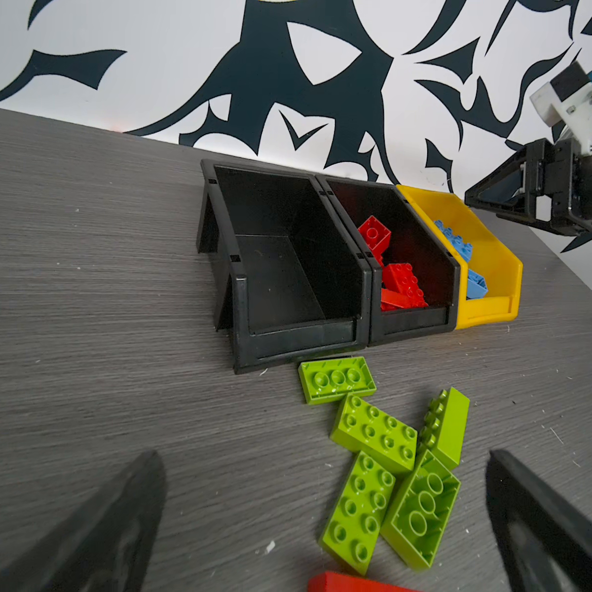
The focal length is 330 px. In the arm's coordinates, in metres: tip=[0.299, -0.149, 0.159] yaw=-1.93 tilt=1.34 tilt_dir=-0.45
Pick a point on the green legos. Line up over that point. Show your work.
Green legos: at (374, 436)
Spot straight below the gripper: (225, 584)
Offset right in the image ≈ 0.092 m
Offset up in the image ≈ 0.082 m
Image right, in the arm's axes = (cos(yaw), sin(yaw)) = (cos(-1.93), sin(-1.93)) = (-0.352, -0.936)
Image up, in the arm's axes = (-sin(yaw), cos(yaw)) = (0.936, -0.352)
Move = offset right × image right + offset up × image up = 0.092 × (-0.352, -0.936) + 0.082 × (0.936, -0.352) = (0.044, -0.115) m
Goal = tip + move = (0.299, -0.149) + (0.044, -0.115) = (0.343, -0.264) m
Distance to move = √(0.044² + (-0.115)²) = 0.123 m
Already lined up (within 0.02 m)? 0.123 ≥ 0.02, so no
